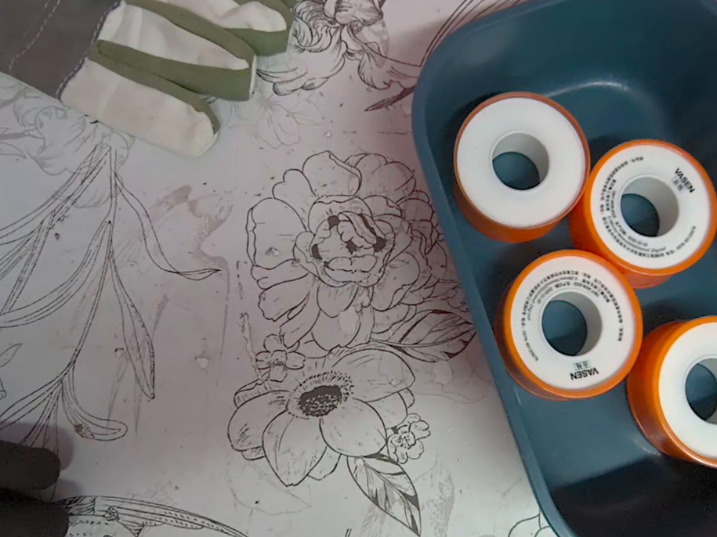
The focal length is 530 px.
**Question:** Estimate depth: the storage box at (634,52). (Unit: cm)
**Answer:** Around 28.4 cm

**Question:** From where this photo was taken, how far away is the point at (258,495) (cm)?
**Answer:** Around 27.6 cm

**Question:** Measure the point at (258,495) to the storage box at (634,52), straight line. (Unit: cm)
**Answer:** Around 30.3 cm

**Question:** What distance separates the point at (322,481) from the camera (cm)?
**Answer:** Around 27.5 cm

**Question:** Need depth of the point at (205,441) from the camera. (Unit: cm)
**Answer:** Around 28.6 cm

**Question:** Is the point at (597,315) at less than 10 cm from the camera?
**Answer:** No

